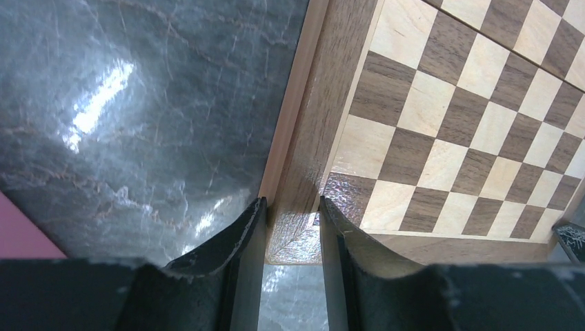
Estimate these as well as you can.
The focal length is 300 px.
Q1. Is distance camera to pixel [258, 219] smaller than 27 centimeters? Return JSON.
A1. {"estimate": true}

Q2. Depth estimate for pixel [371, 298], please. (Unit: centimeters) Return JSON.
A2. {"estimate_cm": 4.9}

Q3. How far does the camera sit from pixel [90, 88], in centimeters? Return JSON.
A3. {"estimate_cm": 12.0}

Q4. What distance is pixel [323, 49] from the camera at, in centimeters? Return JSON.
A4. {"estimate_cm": 12.7}

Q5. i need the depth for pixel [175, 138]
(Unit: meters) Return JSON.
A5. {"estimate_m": 0.139}

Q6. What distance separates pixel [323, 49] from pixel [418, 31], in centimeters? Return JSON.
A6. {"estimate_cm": 5.3}

